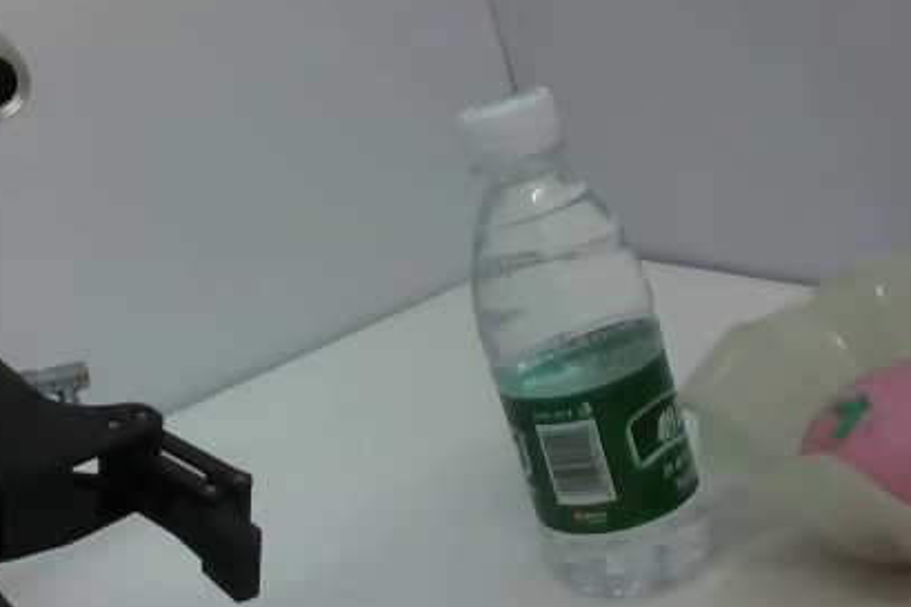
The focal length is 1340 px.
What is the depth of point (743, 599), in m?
0.46
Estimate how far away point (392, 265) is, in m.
0.91
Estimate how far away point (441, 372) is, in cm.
77.2
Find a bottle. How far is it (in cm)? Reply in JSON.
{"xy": [565, 312], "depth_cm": 44.7}
